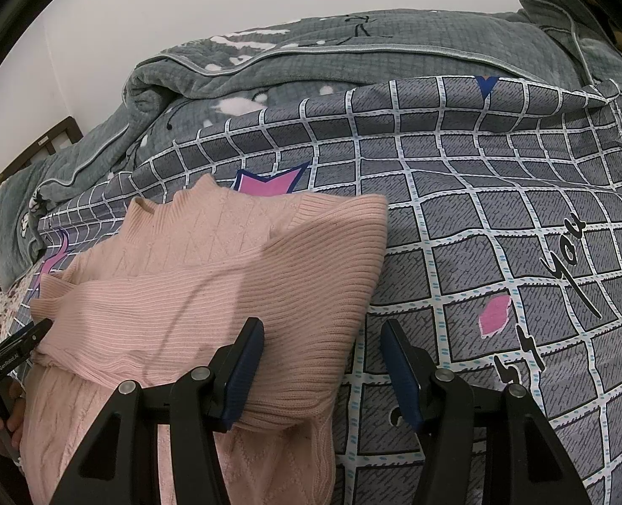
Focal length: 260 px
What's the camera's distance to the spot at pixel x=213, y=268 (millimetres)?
Roughly 168 mm.
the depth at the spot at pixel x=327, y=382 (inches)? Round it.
Its depth is about 4 in.
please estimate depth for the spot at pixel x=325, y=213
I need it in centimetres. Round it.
The spot at pixel x=325, y=213 sits about 16 cm away.
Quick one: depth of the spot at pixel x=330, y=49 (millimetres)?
It's 218 mm away.
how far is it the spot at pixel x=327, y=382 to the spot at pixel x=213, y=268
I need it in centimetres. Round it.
About 11 cm, straight-line.
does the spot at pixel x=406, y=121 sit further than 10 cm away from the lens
yes
